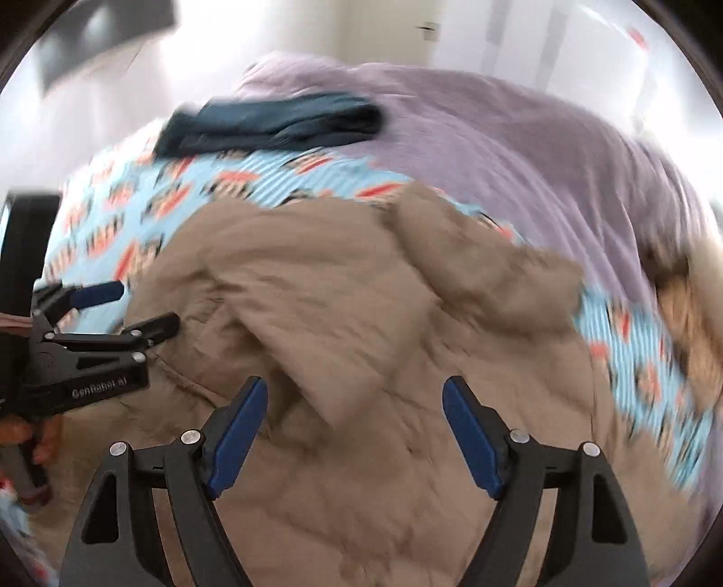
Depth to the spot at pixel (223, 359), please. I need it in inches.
Around 6.8 inches.
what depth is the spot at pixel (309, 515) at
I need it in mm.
Around 145 millimetres.
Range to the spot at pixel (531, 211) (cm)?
Around 41.0 centimetres.
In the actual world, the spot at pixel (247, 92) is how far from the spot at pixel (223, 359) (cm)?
Around 83.0 centimetres.
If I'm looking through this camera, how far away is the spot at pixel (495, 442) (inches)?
Around 2.7 inches.
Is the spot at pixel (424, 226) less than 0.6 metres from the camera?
Yes.
